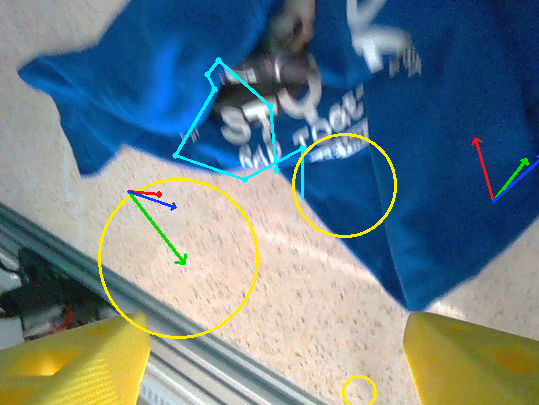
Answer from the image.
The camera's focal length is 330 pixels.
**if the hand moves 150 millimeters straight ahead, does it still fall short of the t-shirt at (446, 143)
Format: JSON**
{"answer": false}

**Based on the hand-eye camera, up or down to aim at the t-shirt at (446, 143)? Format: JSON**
{"answer": "up"}

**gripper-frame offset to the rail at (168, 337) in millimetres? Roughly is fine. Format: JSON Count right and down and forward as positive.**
{"right_mm": -122, "down_mm": 237, "forward_mm": 209}

